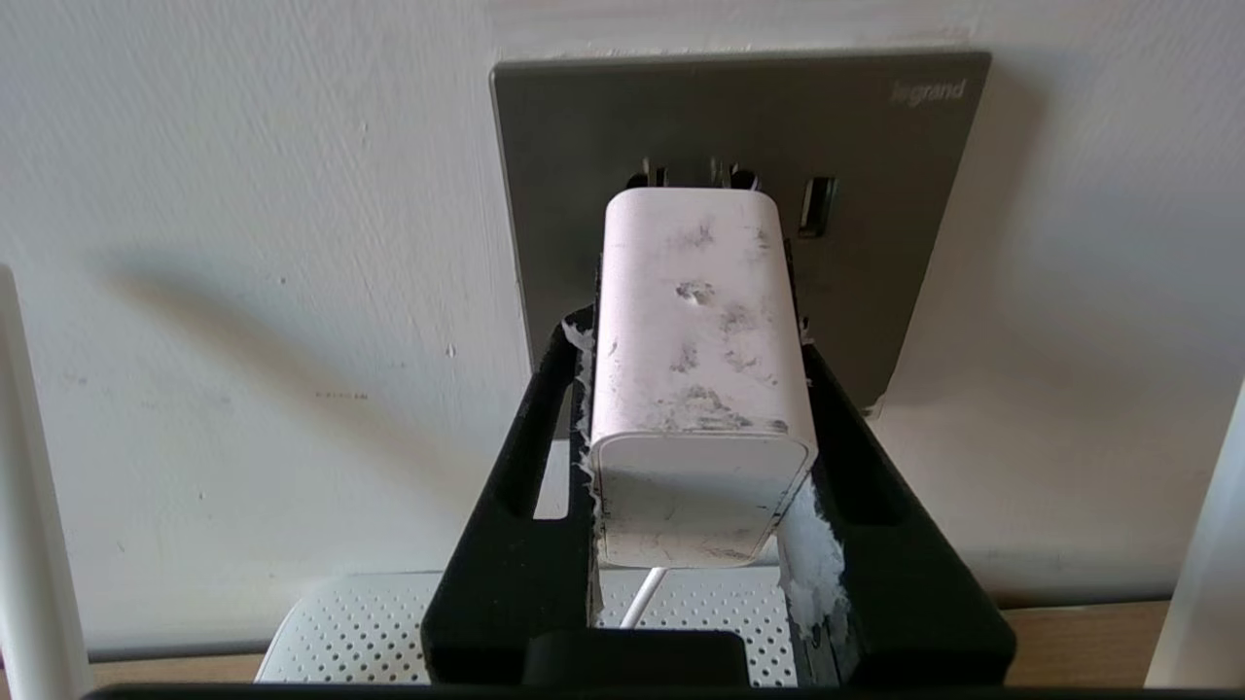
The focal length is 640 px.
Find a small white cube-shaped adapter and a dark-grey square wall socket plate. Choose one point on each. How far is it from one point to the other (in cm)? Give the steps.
Small white cube-shaped adapter: at (702, 453), depth: about 8.5 cm
Dark-grey square wall socket plate: at (858, 120), depth: about 11.3 cm
Offset across the image: about 6.4 cm
Depth offset = 11.3 - 8.5 = 2.8 cm
Distance = sqrt(offset across the image^2 + depth offset^2) = sqrt(6.4^2 + 2.8^2) = 7.0 cm
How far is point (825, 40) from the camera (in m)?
0.11
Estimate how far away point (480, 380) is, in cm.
15.9
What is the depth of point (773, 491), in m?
0.09
